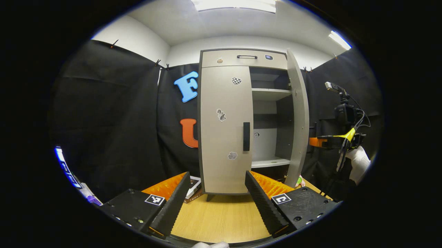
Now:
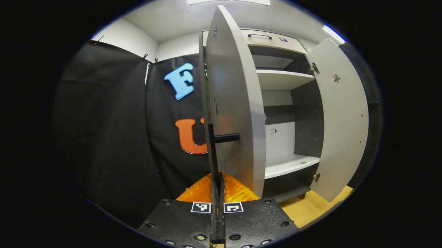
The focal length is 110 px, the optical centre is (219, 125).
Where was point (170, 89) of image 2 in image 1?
[178, 93]
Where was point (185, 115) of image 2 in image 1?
[188, 115]
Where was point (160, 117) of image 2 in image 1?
[169, 115]
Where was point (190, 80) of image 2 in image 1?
[195, 86]
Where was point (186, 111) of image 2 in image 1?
[190, 112]
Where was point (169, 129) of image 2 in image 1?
[174, 126]
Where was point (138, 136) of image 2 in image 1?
[149, 129]
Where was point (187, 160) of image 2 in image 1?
[186, 152]
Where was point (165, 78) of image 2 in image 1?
[175, 83]
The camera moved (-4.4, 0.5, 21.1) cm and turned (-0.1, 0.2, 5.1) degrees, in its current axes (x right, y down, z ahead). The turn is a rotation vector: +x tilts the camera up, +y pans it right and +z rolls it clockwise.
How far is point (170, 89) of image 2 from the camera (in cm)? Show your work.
Match in image 1: (178, 93)
Lens distortion: too large to triangulate
Depth by eye: about 74.9 cm
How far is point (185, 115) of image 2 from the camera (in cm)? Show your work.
Match in image 1: (188, 115)
Lens distortion: small
Without the rotation = (188, 115) rotated by (0.1, -0.2, -5.1) degrees = (187, 118)
Shift in y = 118 - 115 = 3 px, too small to triangulate
Depth by eye: about 74.4 cm
